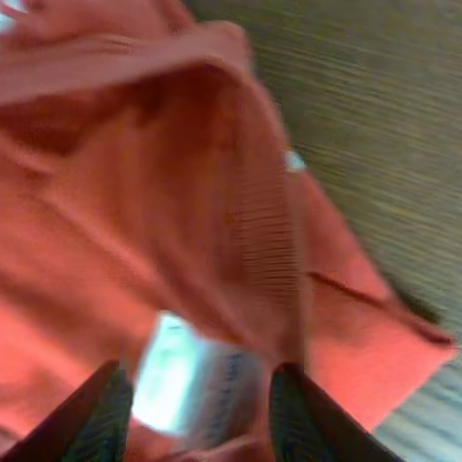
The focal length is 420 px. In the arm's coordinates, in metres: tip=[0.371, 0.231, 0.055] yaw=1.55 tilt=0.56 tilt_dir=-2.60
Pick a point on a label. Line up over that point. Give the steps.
Label: pixel (175, 372)
Going straight down, the gripper lands at: (224, 356)
Offset right in the picture ≈ -0.016 m
Offset up in the picture ≈ -0.006 m
Picture right, in the arm's axes = (cos(yaw), sin(yaw)) = (cos(1.55), sin(1.55)) = (0.021, 1.000)
Picture up, in the arm's axes = (-sin(yaw), cos(yaw)) = (-1.000, 0.021)
Move = offset right · picture right + offset up · picture up = -0.016 · (0.021, 1.000) + (-0.006) · (-1.000, 0.021) = (0.006, -0.016) m
Target = tip + move = (0.371, 0.231) + (0.006, -0.016) = (0.377, 0.215) m
Length of the move = √(0.006² + (-0.016)²) = 0.017 m
Already lined up (within 0.02 m)? 0.017 < 0.02, so yes
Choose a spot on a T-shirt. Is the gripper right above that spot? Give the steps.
T-shirt: pixel (75, 231)
Going straight down, the gripper lands at: (224, 356)
Offset right in the picture ≈ -0.048 m
Offset up in the picture ≈ 0.036 m
Picture right, in the arm's axes = (cos(yaw), sin(yaw)) = (cos(1.55), sin(1.55)) = (0.021, 1.000)
Picture up, in the arm's axes = (-sin(yaw), cos(yaw)) = (-1.000, 0.021)
Move = offset right · picture right + offset up · picture up = -0.048 · (0.021, 1.000) + 0.036 · (-1.000, 0.021) = (-0.037, -0.047) m
Target = tip + move = (0.371, 0.231) + (-0.037, -0.047) = (0.334, 0.184) m
Length of the move = √((-0.037)² + (-0.047)²) = 0.060 m
Lined up (within 0.02 m)? 0.060 ≥ 0.02, so no
